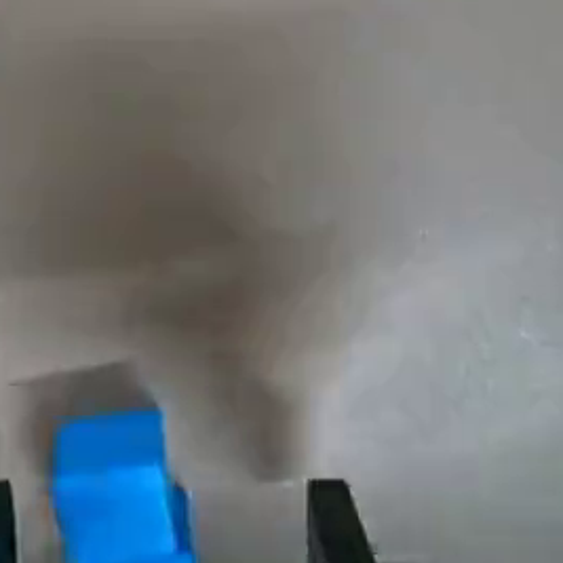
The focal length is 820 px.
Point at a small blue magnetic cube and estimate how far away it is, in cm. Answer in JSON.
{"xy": [112, 481], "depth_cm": 13.3}
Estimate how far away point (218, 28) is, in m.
0.14
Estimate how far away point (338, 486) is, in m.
0.14
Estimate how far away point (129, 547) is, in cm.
13.5
